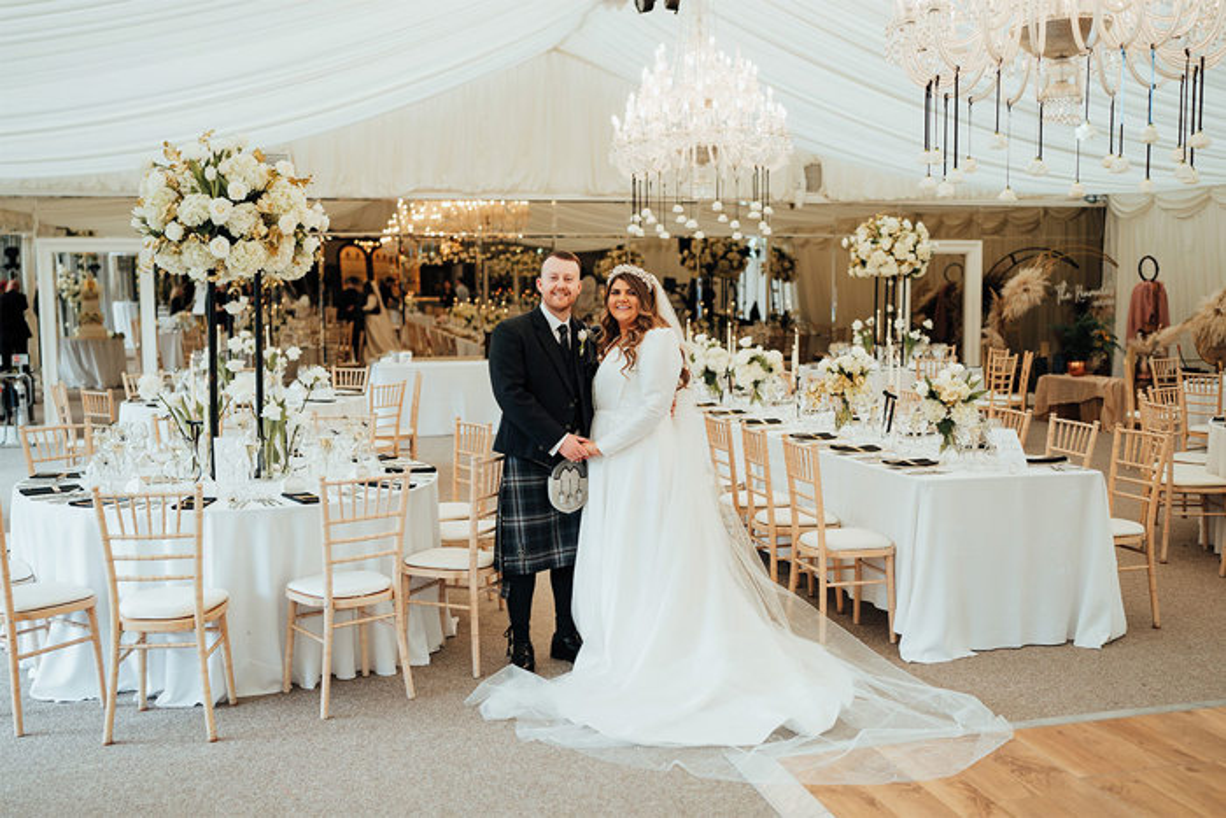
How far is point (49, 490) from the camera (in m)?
5.535
